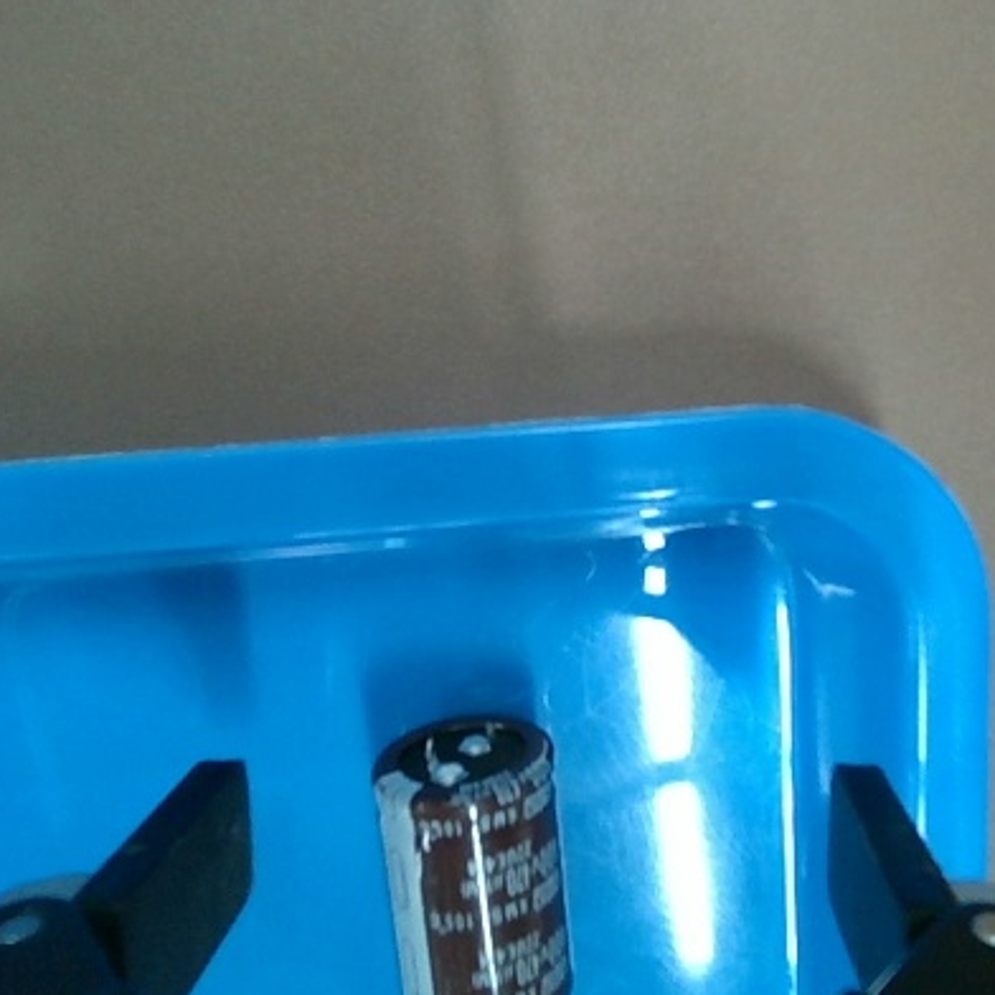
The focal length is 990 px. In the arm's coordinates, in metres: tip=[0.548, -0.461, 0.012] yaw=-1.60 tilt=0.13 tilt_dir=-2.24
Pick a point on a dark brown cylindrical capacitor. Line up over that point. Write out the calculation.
Dark brown cylindrical capacitor: pixel (473, 892)
Going straight down, the gripper lands at: (540, 819)
Error right in the picture: about -0.011 m
Error up in the picture: about -0.004 m
Picture right, in the arm's axes = (cos(yaw), sin(yaw)) = (cos(-1.60), sin(-1.60)) = (-0.029, -1.000)
Picture up, in the arm's axes = (-sin(yaw), cos(yaw)) = (1.000, -0.029)
Move = error right * picture right + error up * picture up = -0.011 * (-0.029, -1.000) + (-0.004) * (1.000, -0.029) = (-0.004, 0.011) m
New position = tip + move = (0.548, -0.461) + (-0.004, 0.011) = (0.544, -0.450) m
Length of the move = sqrt((-0.004)^2 + 0.011^2) = 0.012 m
Lined up to begin with (within 0.02 m)? 0.012 < 0.02, so yes
